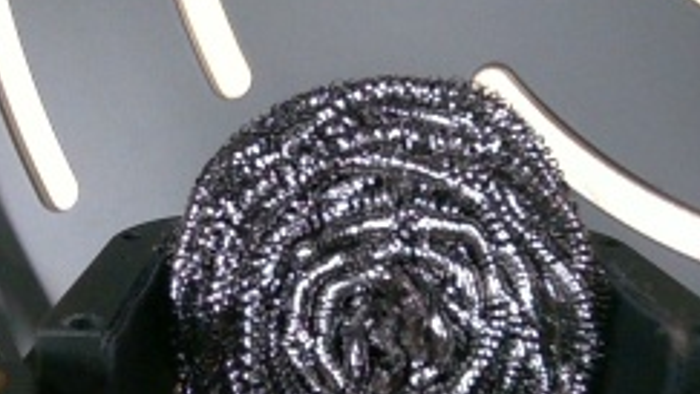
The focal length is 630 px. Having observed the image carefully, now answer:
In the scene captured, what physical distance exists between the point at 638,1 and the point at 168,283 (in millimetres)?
98

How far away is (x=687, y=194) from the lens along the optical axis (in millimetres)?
120

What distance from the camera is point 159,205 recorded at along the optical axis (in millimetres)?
120

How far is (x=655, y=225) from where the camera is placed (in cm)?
12.0

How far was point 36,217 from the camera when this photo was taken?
119mm

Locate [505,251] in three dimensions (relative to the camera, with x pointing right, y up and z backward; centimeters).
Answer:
(1.7, -0.6, -7.0)

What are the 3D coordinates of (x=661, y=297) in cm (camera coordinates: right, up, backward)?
(3.7, -1.2, -7.7)

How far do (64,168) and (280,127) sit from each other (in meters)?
0.07

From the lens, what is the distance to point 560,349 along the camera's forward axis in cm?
7.2

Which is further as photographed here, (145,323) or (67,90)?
(67,90)

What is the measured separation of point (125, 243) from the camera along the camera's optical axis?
88mm

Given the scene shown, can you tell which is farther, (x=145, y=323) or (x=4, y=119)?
(x=4, y=119)

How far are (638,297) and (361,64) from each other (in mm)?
66

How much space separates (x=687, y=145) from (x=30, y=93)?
0.13m

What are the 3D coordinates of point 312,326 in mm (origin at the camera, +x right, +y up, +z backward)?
(-4, -14, -69)

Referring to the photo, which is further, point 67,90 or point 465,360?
point 67,90

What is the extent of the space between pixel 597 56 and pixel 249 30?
6.5cm

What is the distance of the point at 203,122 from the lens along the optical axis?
0.395 feet

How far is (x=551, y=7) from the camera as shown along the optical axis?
0.12m

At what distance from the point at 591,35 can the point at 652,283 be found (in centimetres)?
5.8

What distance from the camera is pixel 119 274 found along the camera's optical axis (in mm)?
78
